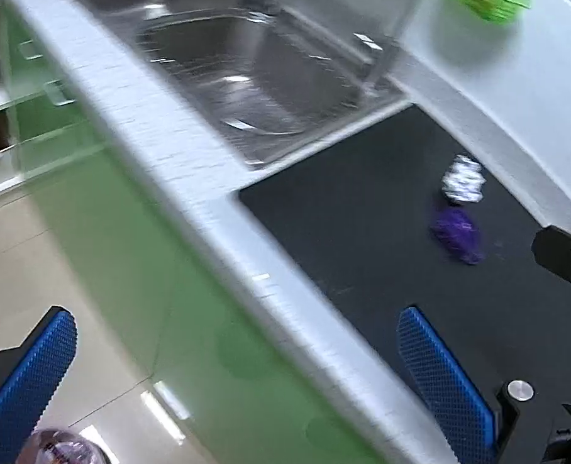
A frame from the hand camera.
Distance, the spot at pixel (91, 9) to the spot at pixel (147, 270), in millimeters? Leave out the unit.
439

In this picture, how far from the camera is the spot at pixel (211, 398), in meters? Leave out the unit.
0.611

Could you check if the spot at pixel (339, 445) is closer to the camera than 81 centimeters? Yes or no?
Yes

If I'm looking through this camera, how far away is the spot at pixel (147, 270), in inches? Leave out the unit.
20.4

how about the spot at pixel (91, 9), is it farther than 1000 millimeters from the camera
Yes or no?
No

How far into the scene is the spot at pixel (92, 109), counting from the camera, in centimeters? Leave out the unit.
39.3

